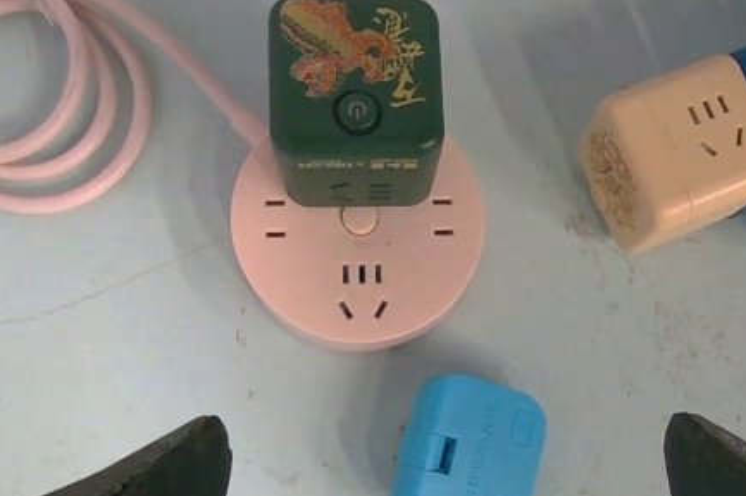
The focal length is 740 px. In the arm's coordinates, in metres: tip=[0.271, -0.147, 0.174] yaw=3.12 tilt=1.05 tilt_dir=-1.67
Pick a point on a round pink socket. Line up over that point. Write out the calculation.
Round pink socket: pixel (359, 272)
Going straight down, the gripper lands at: (402, 448)
Error right in the image ≈ -0.018 m
Error up in the image ≈ 0.068 m
Image right, in the arm's axes = (cos(yaw), sin(yaw)) = (cos(3.12), sin(3.12)) = (-1.000, 0.022)
Image up, in the arm's axes = (-sin(yaw), cos(yaw)) = (-0.022, -1.000)
Move = error right × image right + error up × image up = -0.018 × (-1.000, 0.022) + 0.068 × (-0.022, -1.000) = (0.017, -0.068) m
Target = tip + move = (0.271, -0.147) + (0.017, -0.068) = (0.288, -0.215) m
Distance to move = √(0.017² + (-0.068)²) = 0.070 m
Lined up to begin with (within 0.02 m)? 0.070 ≥ 0.02, so no
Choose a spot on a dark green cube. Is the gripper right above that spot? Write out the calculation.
Dark green cube: pixel (354, 42)
Going straight down, the gripper lands at: (402, 448)
Error right in the image ≈ -0.022 m
Error up in the image ≈ 0.130 m
Image right, in the arm's axes = (cos(yaw), sin(yaw)) = (cos(3.12), sin(3.12)) = (-1.000, 0.022)
Image up, in the arm's axes = (-sin(yaw), cos(yaw)) = (-0.022, -1.000)
Move = error right × image right + error up × image up = -0.022 × (-1.000, 0.022) + 0.130 × (-0.022, -1.000) = (0.019, -0.130) m
Target = tip + move = (0.271, -0.147) + (0.019, -0.130) = (0.290, -0.277) m
Distance to move = √(0.019² + (-0.130)²) = 0.131 m
Lined up (within 0.02 m)? 0.131 ≥ 0.02, so no
